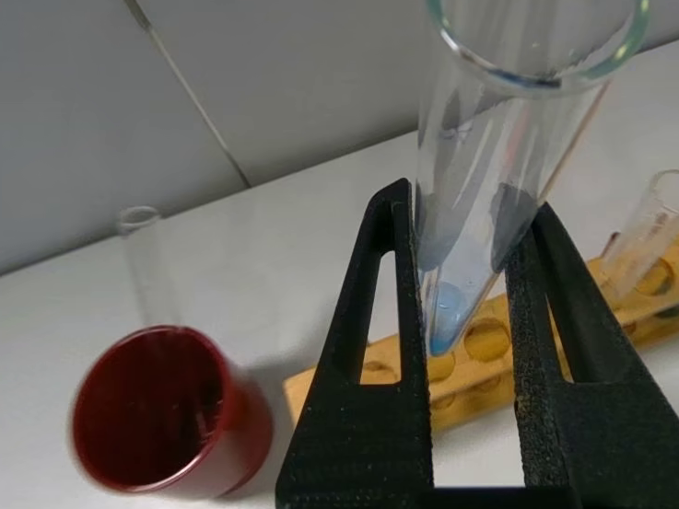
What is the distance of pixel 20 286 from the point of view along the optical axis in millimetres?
477

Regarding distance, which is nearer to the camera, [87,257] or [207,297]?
[207,297]

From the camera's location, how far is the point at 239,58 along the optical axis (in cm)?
37.2

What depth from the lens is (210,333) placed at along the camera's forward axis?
422 mm

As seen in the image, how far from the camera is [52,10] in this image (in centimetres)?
32.0

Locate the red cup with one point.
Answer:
(161, 410)

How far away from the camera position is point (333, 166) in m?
0.46

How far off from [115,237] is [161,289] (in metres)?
0.07

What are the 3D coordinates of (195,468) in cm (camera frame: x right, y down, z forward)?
(-6.6, 10.0, 29.2)

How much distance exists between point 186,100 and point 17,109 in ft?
0.31

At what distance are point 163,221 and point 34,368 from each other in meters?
0.13

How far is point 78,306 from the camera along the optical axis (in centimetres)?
45.7

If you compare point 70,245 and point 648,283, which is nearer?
point 648,283

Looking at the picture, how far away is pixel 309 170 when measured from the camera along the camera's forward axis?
18.25 inches

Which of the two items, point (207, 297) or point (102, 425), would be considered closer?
point (102, 425)

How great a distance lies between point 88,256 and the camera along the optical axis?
0.47 m

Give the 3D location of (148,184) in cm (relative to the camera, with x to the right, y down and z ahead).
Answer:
(-13.6, -5.2, 44.7)

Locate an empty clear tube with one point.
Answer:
(138, 262)

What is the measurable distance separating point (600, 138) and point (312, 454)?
0.41 m
